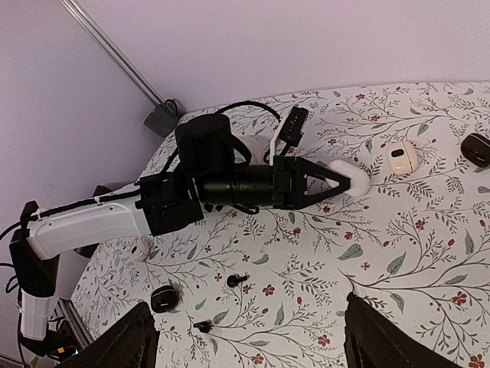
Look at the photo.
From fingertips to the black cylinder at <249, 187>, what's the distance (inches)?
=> 9.5
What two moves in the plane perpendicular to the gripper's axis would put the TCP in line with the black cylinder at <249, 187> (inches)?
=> right by 0.1, down by 2.3
